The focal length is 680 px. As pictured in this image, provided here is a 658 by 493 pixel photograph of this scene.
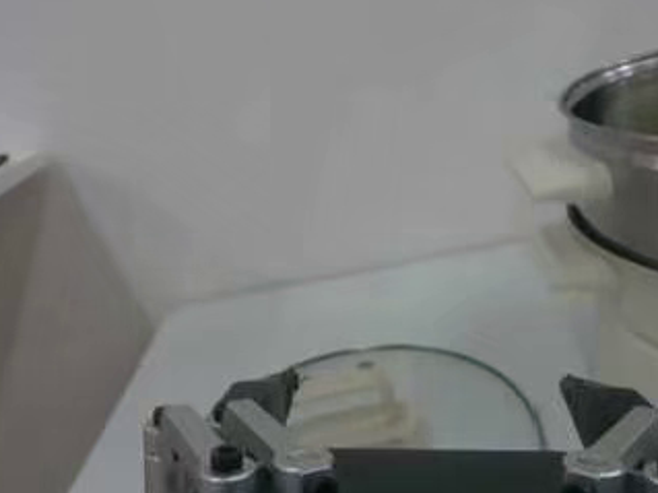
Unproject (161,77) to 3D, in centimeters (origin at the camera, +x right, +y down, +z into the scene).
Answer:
(-16.6, -17.1, 70.0)

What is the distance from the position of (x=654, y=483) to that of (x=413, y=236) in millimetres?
615

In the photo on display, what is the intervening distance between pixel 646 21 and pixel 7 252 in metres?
0.72

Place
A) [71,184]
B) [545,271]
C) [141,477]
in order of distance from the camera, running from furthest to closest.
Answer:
[71,184] → [141,477] → [545,271]

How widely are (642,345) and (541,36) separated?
37.8 cm

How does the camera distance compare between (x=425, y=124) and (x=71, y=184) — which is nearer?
(x=425, y=124)

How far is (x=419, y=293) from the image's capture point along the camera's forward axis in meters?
0.68

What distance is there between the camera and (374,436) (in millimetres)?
461

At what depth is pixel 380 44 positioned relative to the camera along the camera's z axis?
669 millimetres

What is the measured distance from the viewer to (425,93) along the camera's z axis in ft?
2.25

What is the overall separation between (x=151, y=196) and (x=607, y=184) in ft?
1.71

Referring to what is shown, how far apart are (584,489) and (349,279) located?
60.9cm

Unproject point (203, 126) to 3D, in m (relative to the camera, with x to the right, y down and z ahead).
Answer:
(-0.128, -0.124, 0.718)

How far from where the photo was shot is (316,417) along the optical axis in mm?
476

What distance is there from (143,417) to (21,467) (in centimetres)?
39.4

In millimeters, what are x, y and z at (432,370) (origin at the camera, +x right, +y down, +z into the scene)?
(87, 102, 560)

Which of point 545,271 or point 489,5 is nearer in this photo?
point 545,271

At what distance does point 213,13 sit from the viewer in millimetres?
670

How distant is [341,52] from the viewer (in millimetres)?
676

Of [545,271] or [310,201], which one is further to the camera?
[310,201]

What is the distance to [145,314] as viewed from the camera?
81.1 cm

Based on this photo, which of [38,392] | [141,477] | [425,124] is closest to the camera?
[141,477]

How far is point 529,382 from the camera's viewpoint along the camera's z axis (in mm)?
517
